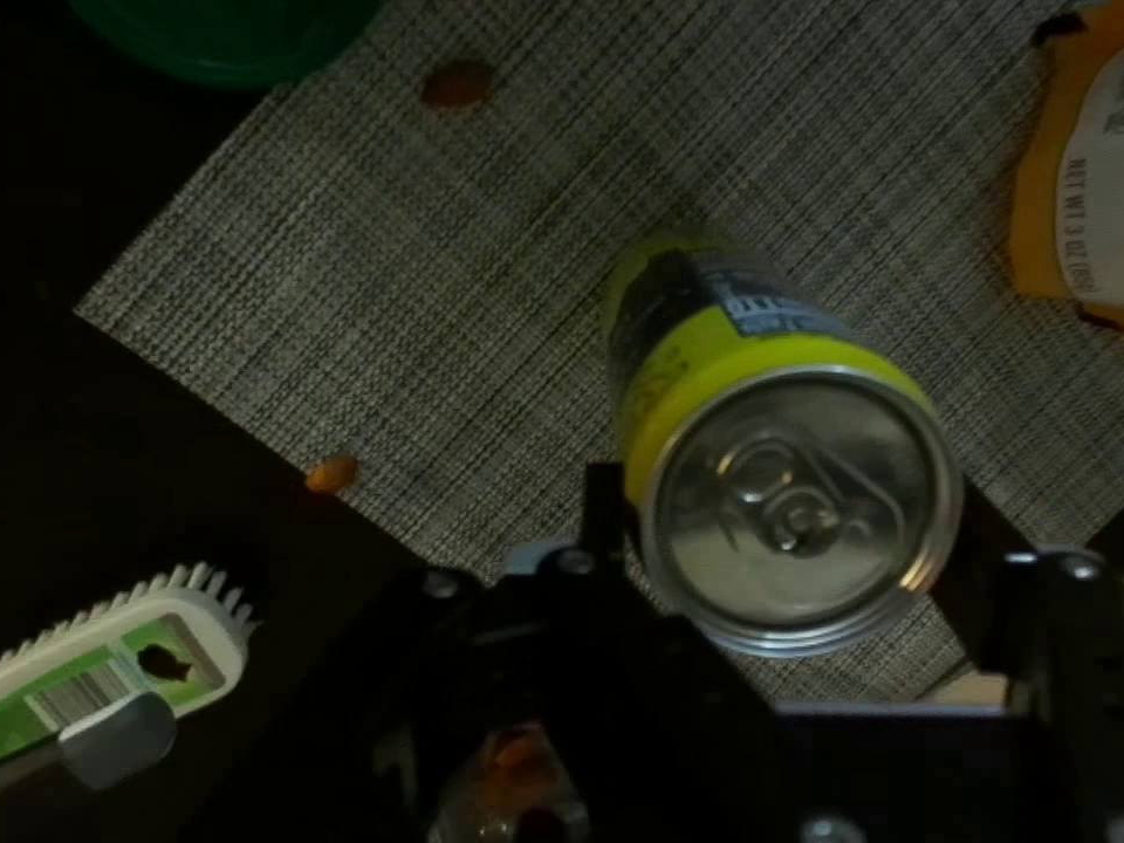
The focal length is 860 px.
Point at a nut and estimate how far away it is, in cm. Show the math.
Position in the image: (330, 475)
Edges: (310, 491), (358, 459)
Span in the image = √((358 − 310)² + (491 − 459)²) = 58 px
Real span ≈ 1.9 cm
Depth = focal length × real span ÷ span in the image = 860 × 1.9 ÷ 58 = 28.2 cm
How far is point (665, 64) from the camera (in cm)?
25.5
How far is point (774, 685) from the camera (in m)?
0.36
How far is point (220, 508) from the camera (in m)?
0.27
